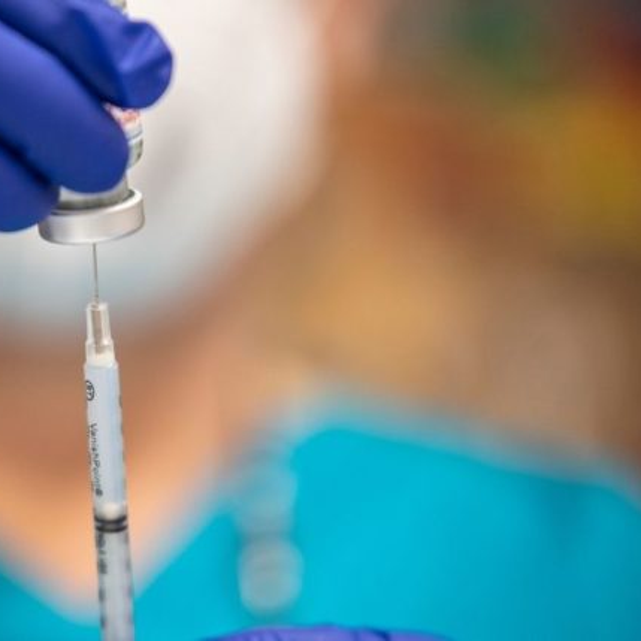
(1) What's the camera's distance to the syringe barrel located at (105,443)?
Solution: 39.1 cm.
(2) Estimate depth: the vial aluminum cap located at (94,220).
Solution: 36.5 cm.
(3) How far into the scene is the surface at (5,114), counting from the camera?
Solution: 35.1 cm.
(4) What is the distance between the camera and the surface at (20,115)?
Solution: 35.1 cm.
